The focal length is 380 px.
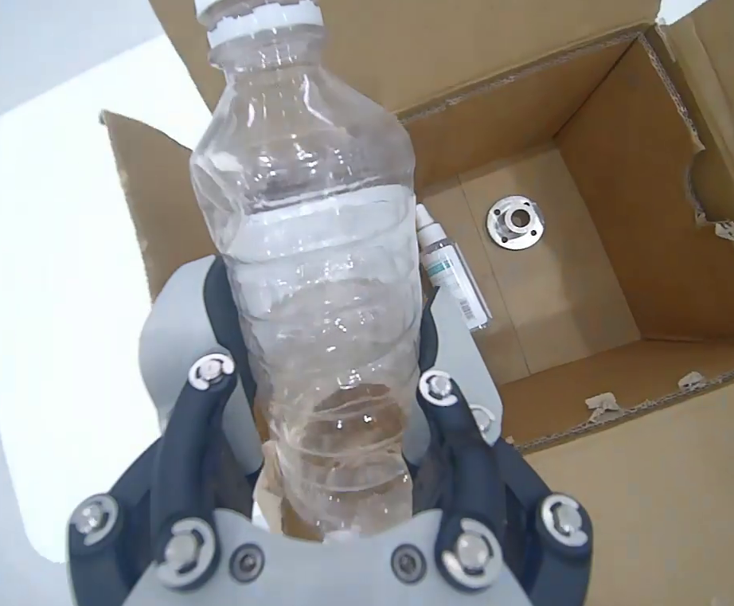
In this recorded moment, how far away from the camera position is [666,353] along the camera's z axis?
0.323m

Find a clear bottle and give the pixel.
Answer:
(308,189)

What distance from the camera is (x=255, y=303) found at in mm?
104

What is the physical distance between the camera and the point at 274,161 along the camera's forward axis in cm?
9.2

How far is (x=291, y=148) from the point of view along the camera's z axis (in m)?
0.093

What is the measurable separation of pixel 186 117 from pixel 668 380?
0.534 metres

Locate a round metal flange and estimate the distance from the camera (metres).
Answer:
(514, 224), 0.405 metres

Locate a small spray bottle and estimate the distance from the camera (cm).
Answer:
(450, 270), 39.0 cm

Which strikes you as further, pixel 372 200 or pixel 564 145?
pixel 564 145

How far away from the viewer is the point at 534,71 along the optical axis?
0.268 meters

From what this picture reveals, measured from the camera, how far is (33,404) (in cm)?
42.7

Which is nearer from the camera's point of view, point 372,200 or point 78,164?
point 372,200

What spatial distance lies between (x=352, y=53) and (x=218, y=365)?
0.218 m

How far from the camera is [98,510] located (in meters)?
0.068

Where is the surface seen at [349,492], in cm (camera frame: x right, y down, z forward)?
(-0.6, 6.5, 13.0)

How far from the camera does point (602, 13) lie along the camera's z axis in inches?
9.62

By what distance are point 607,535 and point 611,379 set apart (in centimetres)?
13.2

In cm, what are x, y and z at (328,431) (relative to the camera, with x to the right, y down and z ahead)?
(-1.2, 4.1, 12.1)

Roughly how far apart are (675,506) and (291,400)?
0.736 feet

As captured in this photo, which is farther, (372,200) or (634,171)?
(634,171)
